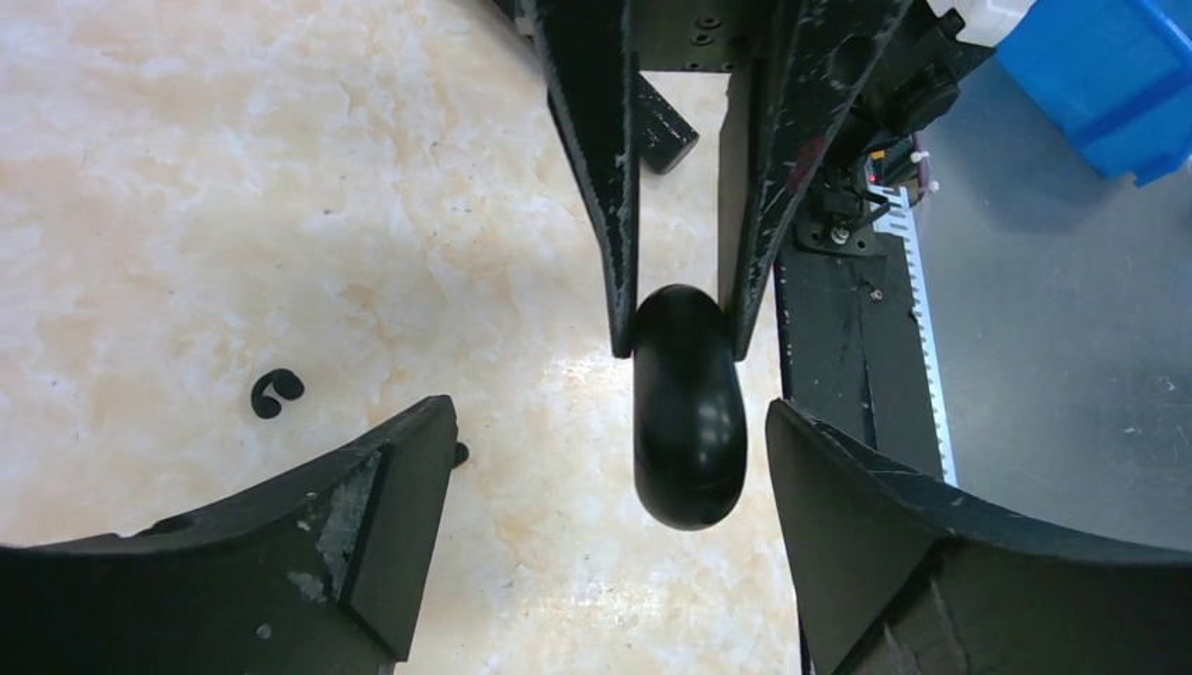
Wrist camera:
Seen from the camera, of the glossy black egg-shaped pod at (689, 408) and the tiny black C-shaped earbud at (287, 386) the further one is the tiny black C-shaped earbud.
